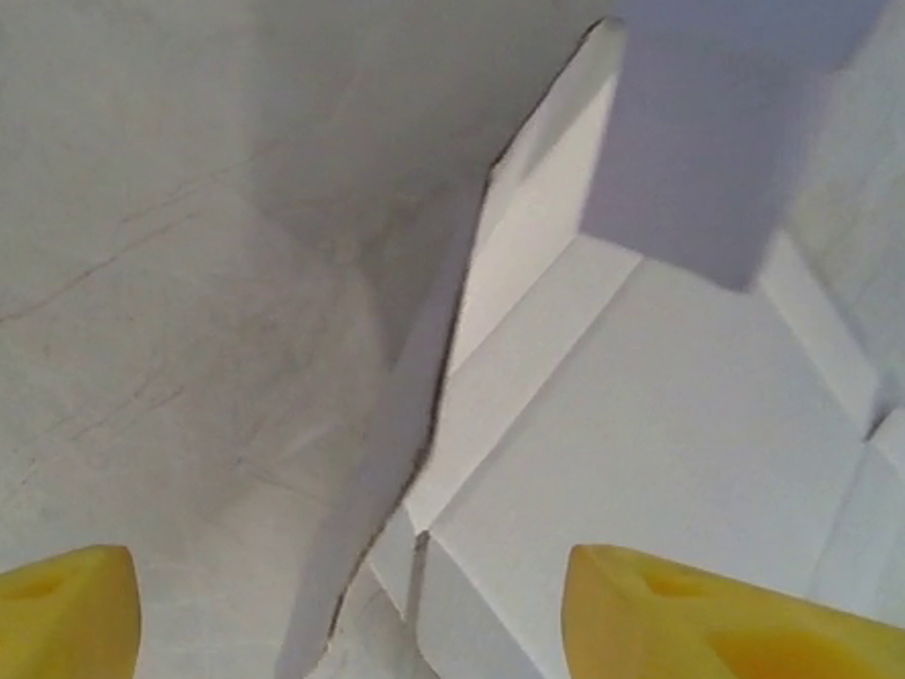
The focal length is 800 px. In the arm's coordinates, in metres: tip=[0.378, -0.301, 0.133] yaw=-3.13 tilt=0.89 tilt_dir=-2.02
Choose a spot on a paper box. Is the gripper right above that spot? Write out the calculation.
Paper box: at (663, 472)
Where the gripper would land: (118, 572)
Offset right in the picture ≈ 0.183 m
Offset up in the picture ≈ 0.029 m
Picture right, in the arm's axes = (cos(yaw), sin(yaw)) = (cos(-3.13), sin(-3.13)) = (-1.000, -0.012)
Picture up, in the arm's axes = (-sin(yaw), cos(yaw)) = (0.012, -1.000)
Move = offset right × picture right + offset up × picture up = 0.183 × (-1.000, -0.012) + 0.029 × (0.012, -1.000) = (-0.183, -0.031) m
New position = tip + move = (0.378, -0.301) + (-0.183, -0.031) = (0.195, -0.332) m
Length of the move = √((-0.183)² + (-0.031)²) = 0.186 m
Lined up (within 0.02 m)? 0.186 ≥ 0.02, so no
